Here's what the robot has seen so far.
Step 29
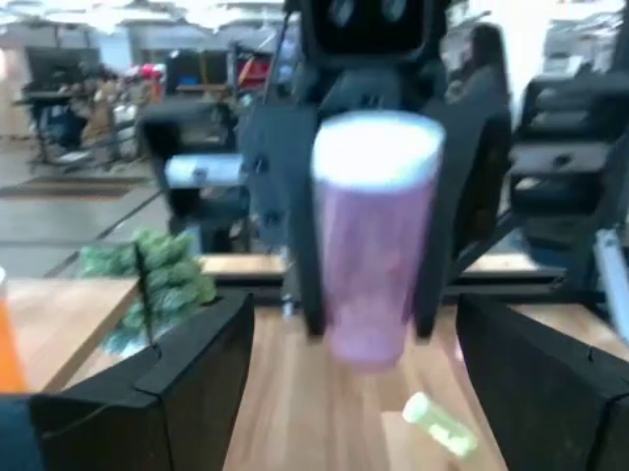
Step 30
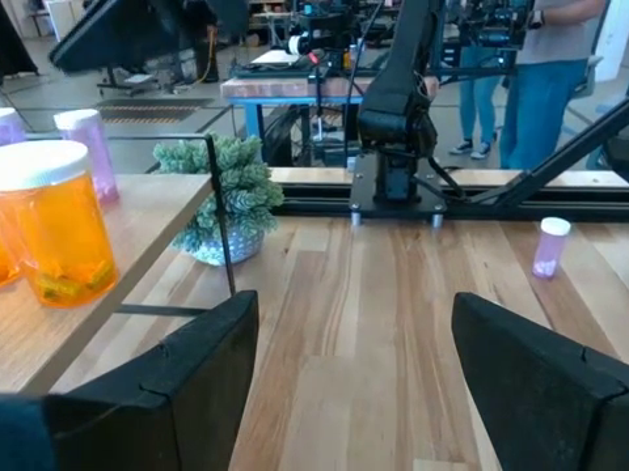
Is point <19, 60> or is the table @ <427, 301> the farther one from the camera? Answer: When point <19, 60> and the table @ <427, 301> are compared by camera distance, the farther is point <19, 60>.
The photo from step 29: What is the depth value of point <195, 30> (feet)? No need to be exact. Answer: In camera coordinates, point <195, 30> has a depth of 16 ft.
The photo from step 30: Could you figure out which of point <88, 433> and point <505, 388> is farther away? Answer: Ranking point <88, 433> and point <505, 388> by depth, the farther comes out as point <505, 388>.
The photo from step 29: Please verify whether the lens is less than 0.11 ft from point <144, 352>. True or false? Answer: False
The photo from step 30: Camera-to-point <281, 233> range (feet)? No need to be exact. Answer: Measured from the camera, point <281, 233> is 2 ft away.
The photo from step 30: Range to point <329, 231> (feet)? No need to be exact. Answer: Seen from the camera, point <329, 231> lies at a depth of 2 ft.
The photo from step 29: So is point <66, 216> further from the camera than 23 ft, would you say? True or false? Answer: False
